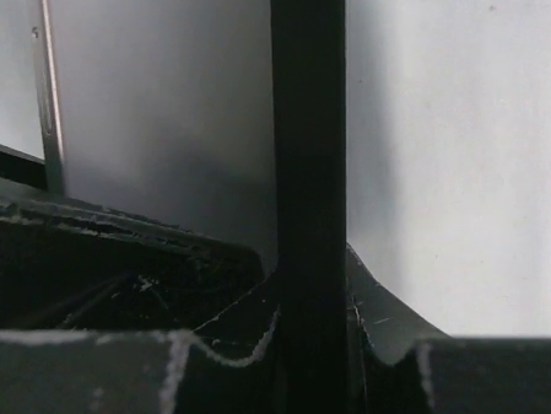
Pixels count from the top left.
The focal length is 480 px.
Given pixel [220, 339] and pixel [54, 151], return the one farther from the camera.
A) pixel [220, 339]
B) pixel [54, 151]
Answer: B) pixel [54, 151]
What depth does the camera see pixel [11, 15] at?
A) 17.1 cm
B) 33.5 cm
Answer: A) 17.1 cm
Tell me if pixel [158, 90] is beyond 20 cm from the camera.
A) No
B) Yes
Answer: A) No
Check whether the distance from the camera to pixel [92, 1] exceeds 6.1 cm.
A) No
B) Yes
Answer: B) Yes
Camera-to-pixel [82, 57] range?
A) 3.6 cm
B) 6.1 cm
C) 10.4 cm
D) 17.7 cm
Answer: C) 10.4 cm
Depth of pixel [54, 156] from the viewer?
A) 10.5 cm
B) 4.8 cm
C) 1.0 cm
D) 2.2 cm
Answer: A) 10.5 cm
